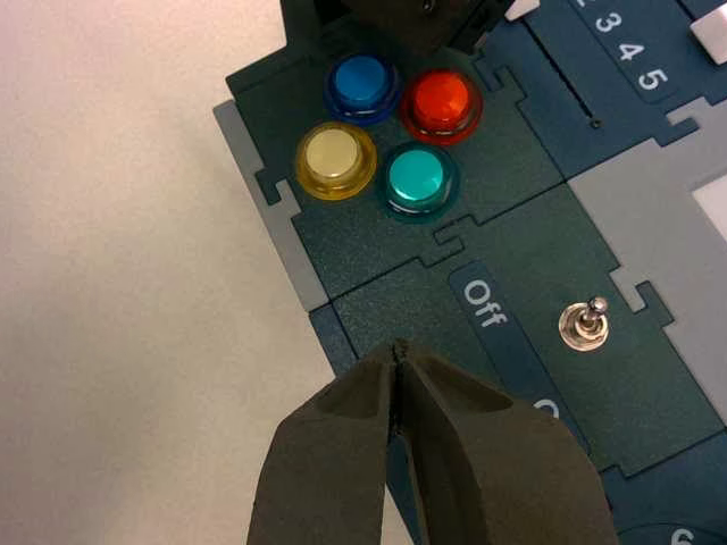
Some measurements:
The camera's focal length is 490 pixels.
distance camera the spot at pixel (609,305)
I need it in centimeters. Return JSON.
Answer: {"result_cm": 16.8}
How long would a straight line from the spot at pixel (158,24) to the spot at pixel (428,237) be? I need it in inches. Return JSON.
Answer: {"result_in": 10.6}
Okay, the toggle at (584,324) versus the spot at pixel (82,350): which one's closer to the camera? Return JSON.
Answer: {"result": "toggle at (584,324)"}
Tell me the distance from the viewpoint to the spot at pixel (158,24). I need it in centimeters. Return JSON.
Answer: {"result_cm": 32.8}
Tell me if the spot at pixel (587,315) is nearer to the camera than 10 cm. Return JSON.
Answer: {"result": false}
